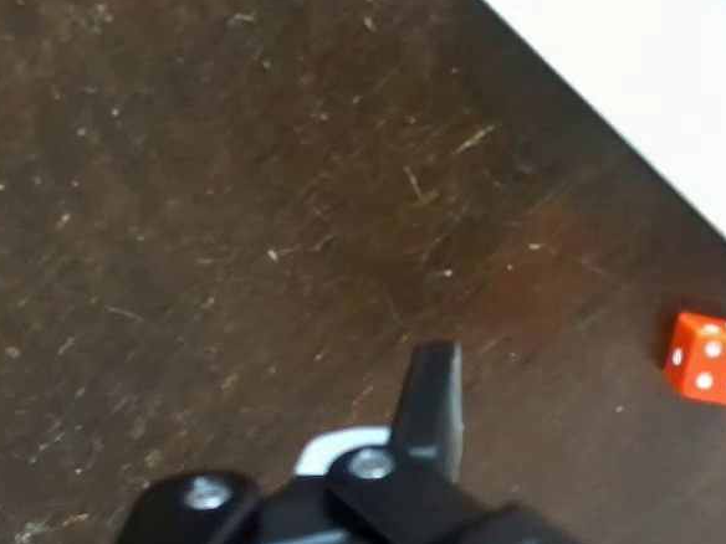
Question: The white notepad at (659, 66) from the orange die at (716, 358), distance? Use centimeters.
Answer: 6.1 centimeters.

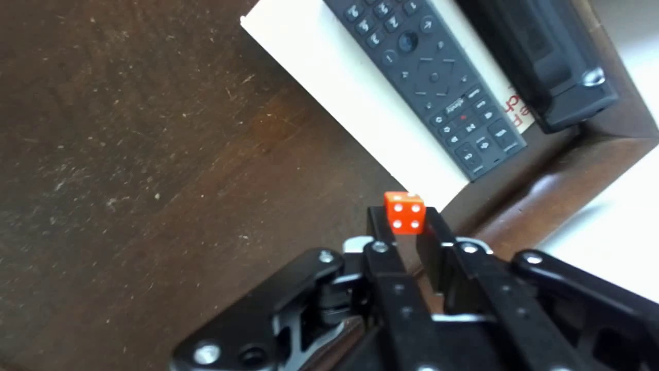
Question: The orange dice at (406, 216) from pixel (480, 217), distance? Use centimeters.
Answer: 16.5 centimeters.

